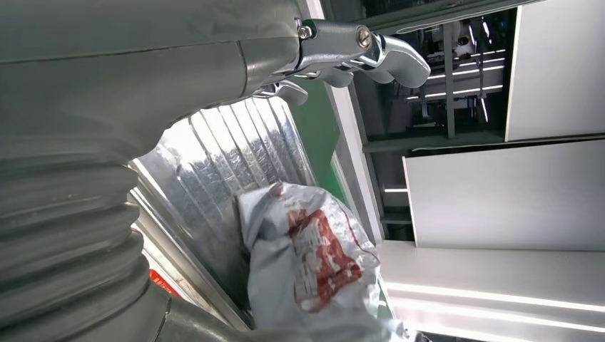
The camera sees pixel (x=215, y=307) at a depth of 12 inches.
